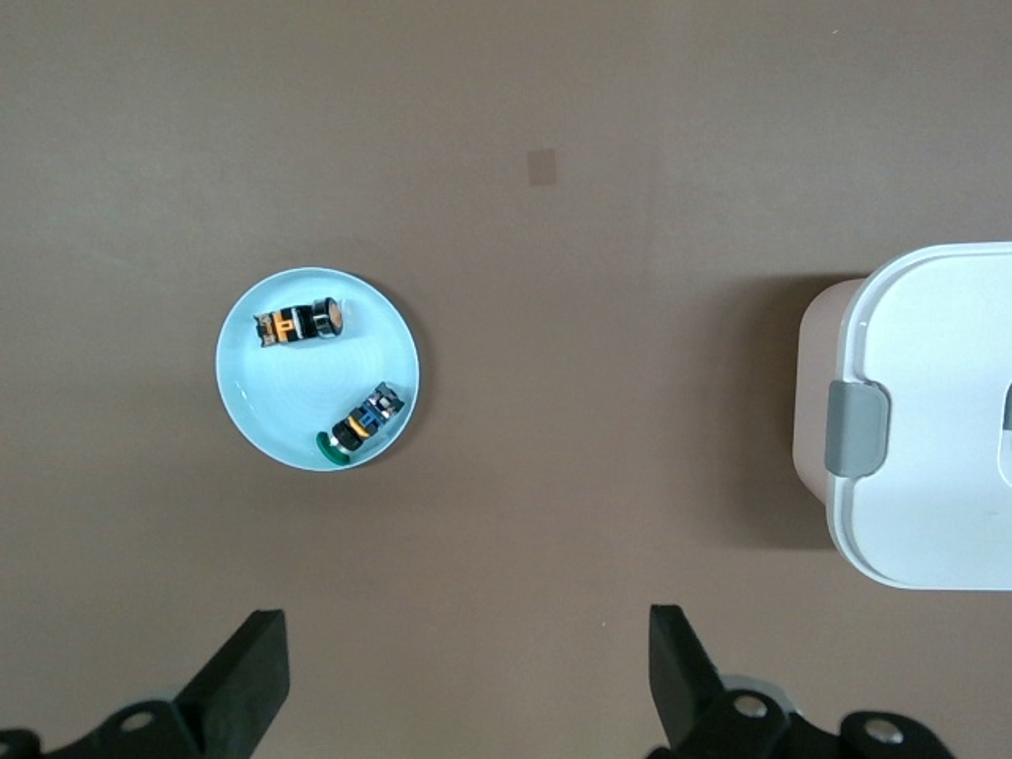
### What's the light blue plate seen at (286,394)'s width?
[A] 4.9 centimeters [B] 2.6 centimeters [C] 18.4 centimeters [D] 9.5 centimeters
[C]

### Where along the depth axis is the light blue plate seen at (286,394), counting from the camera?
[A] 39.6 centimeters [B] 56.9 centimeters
[B]

